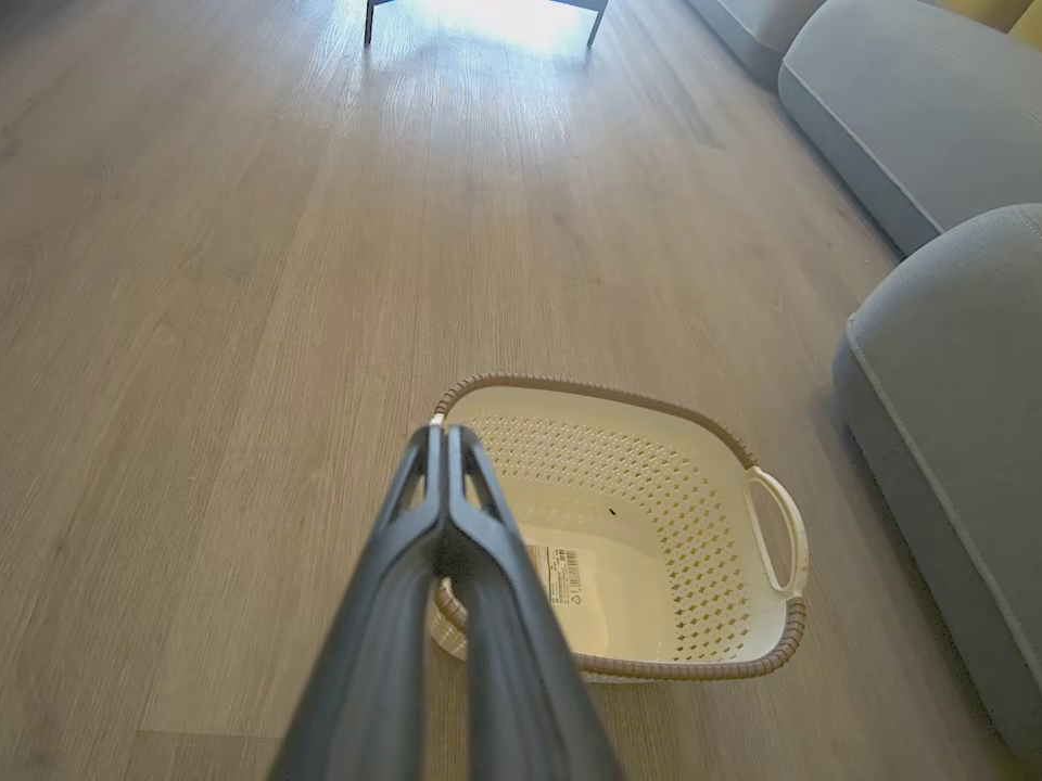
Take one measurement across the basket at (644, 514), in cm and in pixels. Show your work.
True span ~ 25.9 cm
Edge pixels: (568, 382), (740, 677)
Apparent span = sqrt((740 - 568)**2 + (677 - 382)**2) = 341 px
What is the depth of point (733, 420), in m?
0.72
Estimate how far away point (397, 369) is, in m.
0.67
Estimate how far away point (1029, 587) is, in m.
0.45
